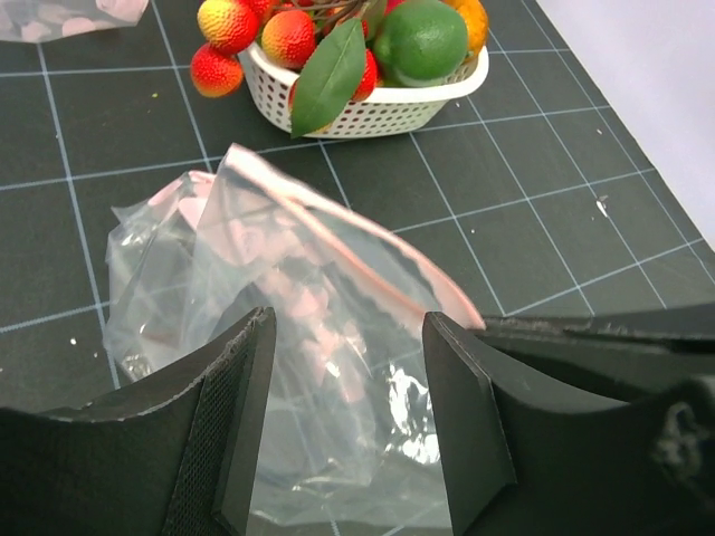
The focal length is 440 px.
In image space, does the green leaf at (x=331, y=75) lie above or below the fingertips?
Above.
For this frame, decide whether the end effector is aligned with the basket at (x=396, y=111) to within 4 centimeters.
No.
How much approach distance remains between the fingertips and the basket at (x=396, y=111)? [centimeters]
27.8 centimeters.
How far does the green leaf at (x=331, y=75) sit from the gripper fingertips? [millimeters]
210 millimeters.
